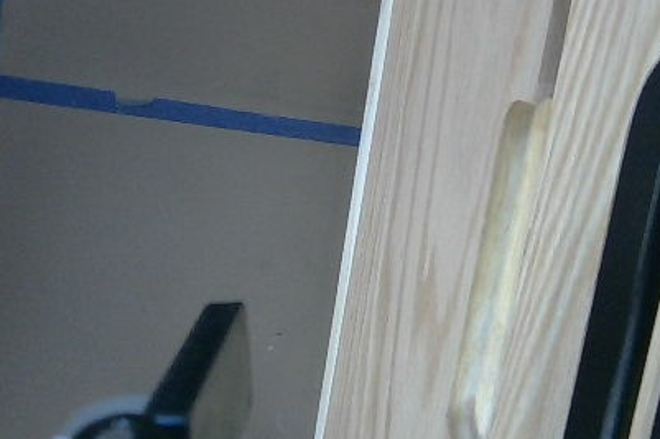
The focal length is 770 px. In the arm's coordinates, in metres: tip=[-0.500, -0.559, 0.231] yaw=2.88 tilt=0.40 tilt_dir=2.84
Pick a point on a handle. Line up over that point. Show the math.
Handle: at (655, 291)
Spot straight below the gripper: (265, 123)
Gap right in the picture ~ 0.025 m
Gap up in the picture ~ 0.013 m (measured in the arm's xy plane; from this camera angle, the point appears below the landing spot)
Picture right, in the arm's axes = (cos(yaw), sin(yaw)) = (cos(2.88), sin(2.88)) = (-0.966, 0.259)
Picture up, in the arm's axes = (-sin(yaw), cos(yaw)) = (-0.259, -0.966)
Move = gap right * picture right + gap up * picture up = 0.025 * (-0.966, 0.259) + 0.013 * (-0.259, -0.966) = (-0.028, -0.006) m
Goal = tip + move = (-0.500, -0.559) + (-0.028, -0.006) = (-0.528, -0.565) m
Length of the move = sqrt((-0.028)**2 + (-0.006)**2) = 0.029 m
Lined up already (within 0.02 m)? 0.029 >= 0.02, so no
